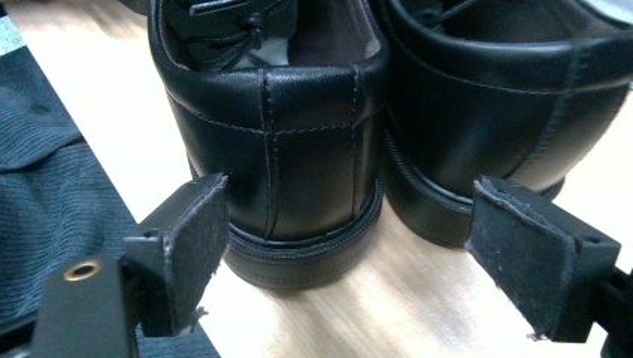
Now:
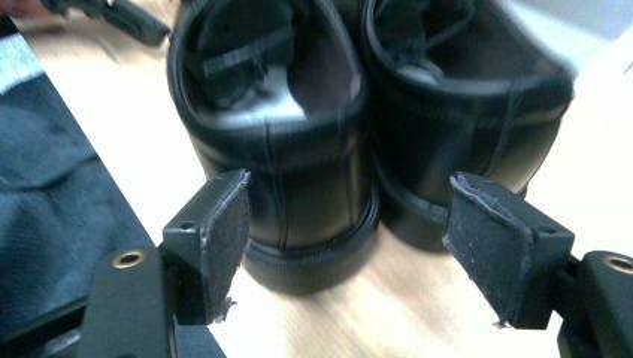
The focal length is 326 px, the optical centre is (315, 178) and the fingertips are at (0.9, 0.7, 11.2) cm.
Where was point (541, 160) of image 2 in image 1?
[591, 145]
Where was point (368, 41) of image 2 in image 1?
[390, 1]
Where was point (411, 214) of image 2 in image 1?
[428, 202]
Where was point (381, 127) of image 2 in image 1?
[400, 104]
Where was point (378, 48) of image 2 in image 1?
[399, 7]
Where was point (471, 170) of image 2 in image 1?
[505, 154]
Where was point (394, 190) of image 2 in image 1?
[410, 175]
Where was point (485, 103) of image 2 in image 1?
[540, 64]
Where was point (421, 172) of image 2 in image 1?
[445, 156]
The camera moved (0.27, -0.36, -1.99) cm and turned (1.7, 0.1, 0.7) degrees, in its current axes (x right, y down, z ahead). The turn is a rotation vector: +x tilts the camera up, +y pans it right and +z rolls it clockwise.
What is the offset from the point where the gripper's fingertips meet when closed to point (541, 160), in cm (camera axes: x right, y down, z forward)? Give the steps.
Match in image 1: (591, 145)
Lens distortion: small
With the camera's turn undone = (591, 145) rotated by (-1.7, -0.1, -0.7) degrees = (589, 151)
Parallax in x = 589 - 541 = 48 px
Pixels from centre = 589 - 315 = 274 px
Depth = (focal length × move right - pixels from centre × move ahead) / parallax = (326 × 0.27 - 274 × (-1.99)) / 48 = (88.02 - (-545.26)) / 48 = 633.28 / 48 = 13.2 cm
Right of the camera = (x - centre x) × depth / focal length = (541 - 315) × 13.2 / 326 = 9.2 cm
Down from the camera = (y - centre y) × depth / focal length = (160 - 178) × 13.2 / 326 = -0.7 cm
From the fingertips = (right, down, depth) - fingertips = (9.2, -0.7, 13.2) - (0.9, 0.7, 11.2) = (8.3, -1.4, 2.0) cm
Would the fingertips close on that exact spot? no
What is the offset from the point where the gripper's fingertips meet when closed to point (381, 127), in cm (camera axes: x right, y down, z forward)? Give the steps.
Match in image 1: (400, 104)
Lens distortion: small
With the camera's turn undone = (400, 104) rotated by (-1.7, -0.1, -0.7) degrees = (398, 113)
Parallax in x = 398 - 381 = 17 px
Pixels from centre = 398 - 315 = 83 px
Depth = (focal length × move right - pixels from centre × move ahead) / parallax = (326 × 0.27 - 83 × (-1.99)) / 17 = (88.02 - (-165.17)) / 17 = 253.19 / 17 = 14.9 cm
Right of the camera = (x - centre x) × depth / focal length = (381 - 315) × 14.9 / 326 = 3.0 cm
Down from the camera = (y - centre y) × depth / focal length = (127 - 178) × 14.9 / 326 = -2.3 cm
From the fingertips = (right, down, depth) - fingertips = (3.0, -2.3, 14.9) - (0.9, 0.7, 11.2) = (2.1, -3.0, 3.7) cm
Would the fingertips close on that exact spot? no
